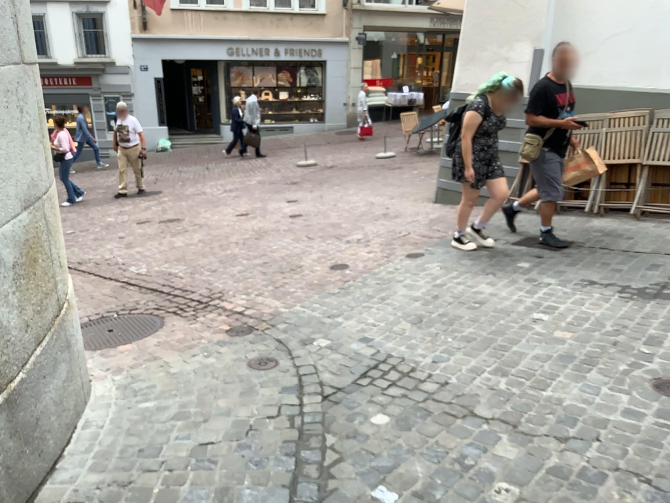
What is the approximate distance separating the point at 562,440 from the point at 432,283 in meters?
2.09

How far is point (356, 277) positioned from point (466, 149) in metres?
1.41

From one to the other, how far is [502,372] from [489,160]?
7.64ft

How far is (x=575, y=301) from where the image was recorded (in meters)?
3.66

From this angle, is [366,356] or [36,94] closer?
[36,94]

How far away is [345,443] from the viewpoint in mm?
2391

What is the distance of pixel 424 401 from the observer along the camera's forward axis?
106 inches

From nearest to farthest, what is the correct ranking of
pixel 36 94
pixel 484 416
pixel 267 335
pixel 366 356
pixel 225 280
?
pixel 36 94 < pixel 484 416 < pixel 366 356 < pixel 267 335 < pixel 225 280

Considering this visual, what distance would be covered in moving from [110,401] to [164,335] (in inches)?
42.1

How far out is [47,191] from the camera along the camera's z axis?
7.26 feet

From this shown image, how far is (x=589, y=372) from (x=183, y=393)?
2.04 meters

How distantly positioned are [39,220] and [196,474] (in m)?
1.15

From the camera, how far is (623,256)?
4.52m

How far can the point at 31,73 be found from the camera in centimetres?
209

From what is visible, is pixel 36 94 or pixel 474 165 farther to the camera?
pixel 474 165

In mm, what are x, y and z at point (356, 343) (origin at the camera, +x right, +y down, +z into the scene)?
(161, 555, 3418)

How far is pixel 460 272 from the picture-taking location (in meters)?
4.46

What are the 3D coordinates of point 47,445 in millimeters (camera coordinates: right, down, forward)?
(-1047, 717, 2086)

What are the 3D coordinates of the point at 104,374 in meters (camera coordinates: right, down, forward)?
(-1.27, 0.70, 3.19)

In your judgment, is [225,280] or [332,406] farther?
[225,280]

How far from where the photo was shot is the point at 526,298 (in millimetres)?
3781

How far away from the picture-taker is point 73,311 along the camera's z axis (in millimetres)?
2445

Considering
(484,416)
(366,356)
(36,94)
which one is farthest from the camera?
(366,356)
